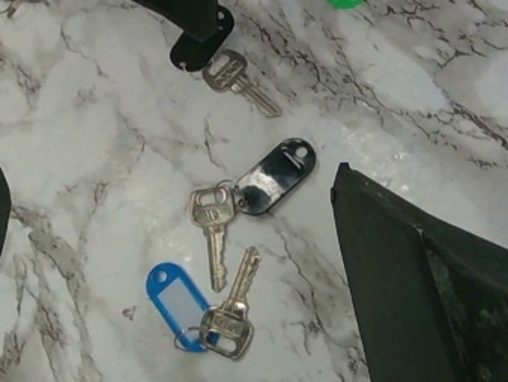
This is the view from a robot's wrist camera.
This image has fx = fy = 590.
The vertical direction in the picture that takes the silver key located at (224, 74) to the blue-tagged key located at (175, 294) is down.
To reach the horizontal middle of the picture, the blue-tagged key located at (175, 294) must slide right.
Horizontally, the gripper falls on this side of the silver key located at (224, 74) in the photo: left
